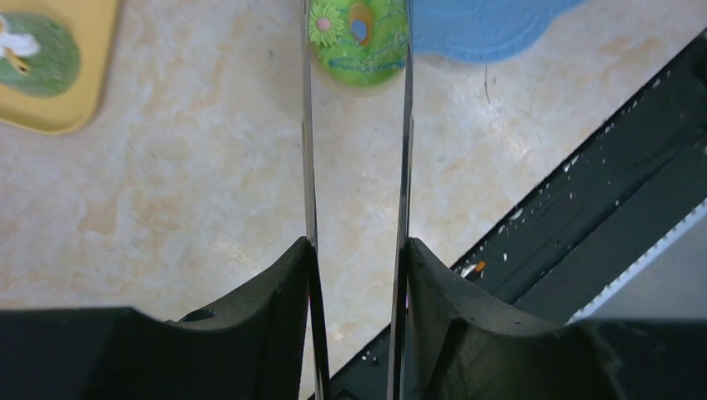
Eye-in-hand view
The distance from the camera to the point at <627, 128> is 0.305 m.
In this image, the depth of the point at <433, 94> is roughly 0.289 m.
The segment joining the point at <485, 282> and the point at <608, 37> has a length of 0.227 m.
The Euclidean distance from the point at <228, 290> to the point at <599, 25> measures 0.378 m.
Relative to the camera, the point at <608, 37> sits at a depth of 0.290 m.
